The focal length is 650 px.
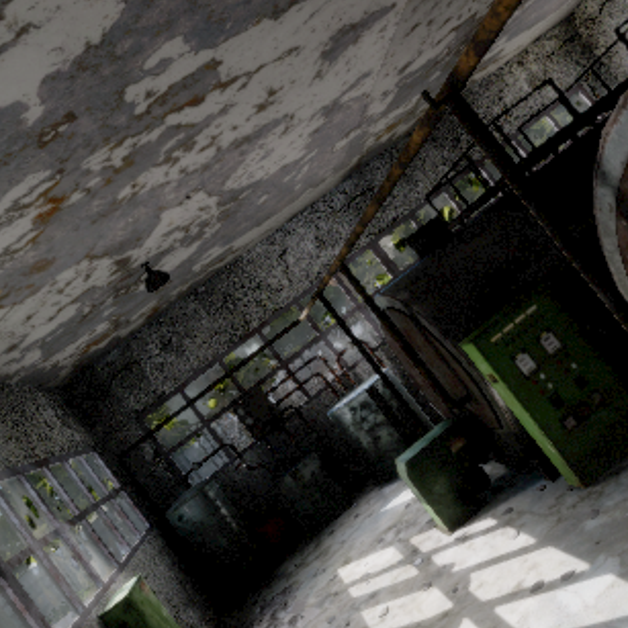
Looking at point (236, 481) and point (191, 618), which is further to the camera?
point (236, 481)

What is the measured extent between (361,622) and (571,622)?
4.08 meters

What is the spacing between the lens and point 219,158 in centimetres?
1023

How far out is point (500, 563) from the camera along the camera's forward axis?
27.8 ft

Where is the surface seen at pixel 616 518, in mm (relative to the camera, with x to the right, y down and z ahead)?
(3447, 2349, 7561)

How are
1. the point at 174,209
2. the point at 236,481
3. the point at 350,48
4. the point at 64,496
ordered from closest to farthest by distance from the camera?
the point at 350,48, the point at 174,209, the point at 64,496, the point at 236,481

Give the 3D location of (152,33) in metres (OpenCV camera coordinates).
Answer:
(-1.53, -2.62, 6.14)

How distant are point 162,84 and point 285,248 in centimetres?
1100

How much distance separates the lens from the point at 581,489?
28.8ft

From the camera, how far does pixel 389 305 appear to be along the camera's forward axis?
10855 millimetres

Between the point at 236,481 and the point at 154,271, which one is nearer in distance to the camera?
the point at 154,271

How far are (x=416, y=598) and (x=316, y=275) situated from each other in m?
10.3

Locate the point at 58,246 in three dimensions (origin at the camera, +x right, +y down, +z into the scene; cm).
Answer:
(-353, -92, 891)

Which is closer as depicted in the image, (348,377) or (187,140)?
(187,140)

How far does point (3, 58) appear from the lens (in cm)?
506

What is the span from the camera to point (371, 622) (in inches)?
373

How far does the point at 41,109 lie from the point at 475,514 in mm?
8453

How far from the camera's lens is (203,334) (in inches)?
687

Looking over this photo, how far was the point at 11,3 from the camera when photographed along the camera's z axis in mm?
4645

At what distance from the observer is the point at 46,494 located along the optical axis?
48056 mm

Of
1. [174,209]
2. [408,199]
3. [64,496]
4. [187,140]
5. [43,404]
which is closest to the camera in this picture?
[187,140]

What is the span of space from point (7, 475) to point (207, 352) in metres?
7.84

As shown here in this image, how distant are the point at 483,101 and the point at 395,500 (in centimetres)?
1183
